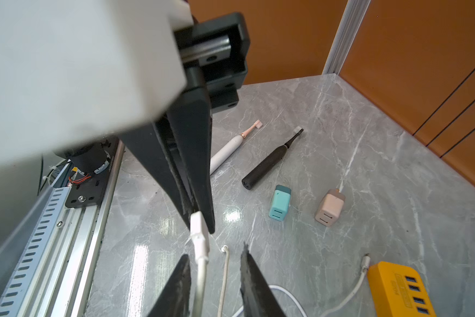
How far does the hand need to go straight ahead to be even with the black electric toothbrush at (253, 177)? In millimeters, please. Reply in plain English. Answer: In the gripper's forward direction, the gap from the tips to the black electric toothbrush at (253, 177) measures 251 millimeters.
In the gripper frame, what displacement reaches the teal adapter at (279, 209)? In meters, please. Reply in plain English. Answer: Measured from the fingertips in the gripper's frame, the teal adapter at (279, 209) lies 0.10 meters right, 0.12 meters down and 0.17 meters forward.
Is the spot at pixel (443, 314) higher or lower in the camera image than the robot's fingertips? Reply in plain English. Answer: The spot at pixel (443, 314) is lower in the camera image.
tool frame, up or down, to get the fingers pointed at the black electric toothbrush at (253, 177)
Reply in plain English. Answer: For pointing at the black electric toothbrush at (253, 177), the required vertical shift in the gripper's frame is down.
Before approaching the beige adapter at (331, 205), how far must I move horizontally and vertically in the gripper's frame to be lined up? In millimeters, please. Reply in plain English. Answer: To line the gripper up with the beige adapter at (331, 205) in its own frame, it should move 187 millimeters right and 109 millimeters down.
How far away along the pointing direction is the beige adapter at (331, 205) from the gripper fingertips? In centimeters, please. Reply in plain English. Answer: To be level with the beige adapter at (331, 205), the gripper must still advance 18 centimeters.
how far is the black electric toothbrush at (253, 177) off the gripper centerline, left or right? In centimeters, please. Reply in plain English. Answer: The left/right gap between the gripper fingers and the black electric toothbrush at (253, 177) measures 7 centimeters right.
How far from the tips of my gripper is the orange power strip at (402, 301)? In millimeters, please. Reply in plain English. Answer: The Euclidean distance from the gripper fingertips to the orange power strip at (402, 301) is 288 millimeters.
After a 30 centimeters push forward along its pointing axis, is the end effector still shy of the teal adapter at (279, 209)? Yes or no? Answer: No
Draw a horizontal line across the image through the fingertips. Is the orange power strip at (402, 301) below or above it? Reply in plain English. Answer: In the image, the orange power strip at (402, 301) is below the fingertips.
